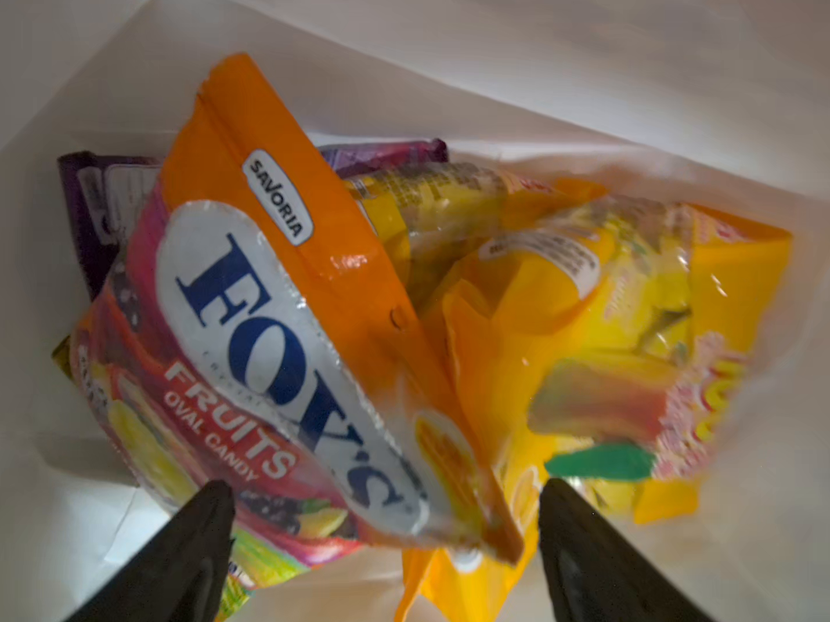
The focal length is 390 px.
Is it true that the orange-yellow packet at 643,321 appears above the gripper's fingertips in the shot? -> yes
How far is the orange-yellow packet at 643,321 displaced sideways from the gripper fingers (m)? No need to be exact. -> right 0.09 m
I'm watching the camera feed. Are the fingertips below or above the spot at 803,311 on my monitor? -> below
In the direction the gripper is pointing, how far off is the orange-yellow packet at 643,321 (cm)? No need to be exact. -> 5 cm
